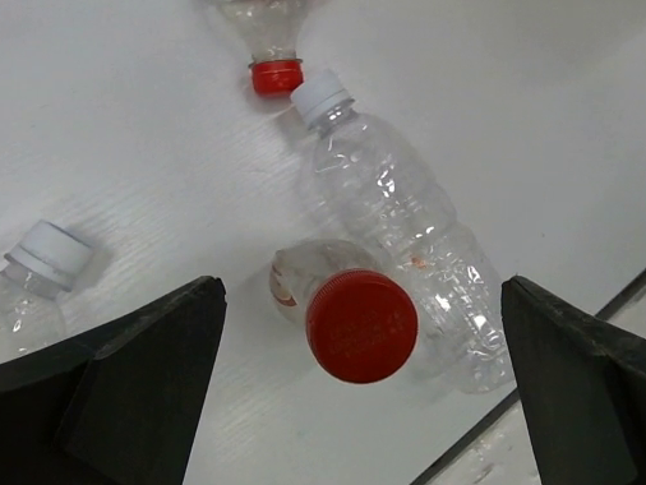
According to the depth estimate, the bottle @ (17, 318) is 230 millimetres from the camera.
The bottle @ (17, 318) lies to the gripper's left.
